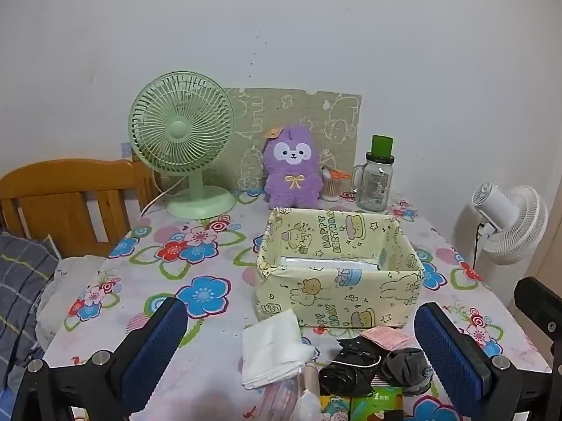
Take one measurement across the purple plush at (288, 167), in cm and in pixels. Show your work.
Actual span ≈ 12.6 cm
Edges: (266, 169), (318, 165)
Span in pixels = √((318 − 266)² + (169 − 165)²) = 52 px
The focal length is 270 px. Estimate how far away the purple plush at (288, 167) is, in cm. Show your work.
Distance = focal length × actual span ÷ span in pixels = 270 × 12.6 ÷ 52 = 65.4 cm
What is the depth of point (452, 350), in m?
0.073
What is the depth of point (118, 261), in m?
0.423
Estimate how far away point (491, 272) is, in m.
1.064
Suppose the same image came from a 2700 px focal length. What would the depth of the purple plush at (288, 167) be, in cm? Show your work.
Distance = focal length × actual span ÷ span in pixels = 2700 × 12.6 ÷ 52 = 654.2 cm
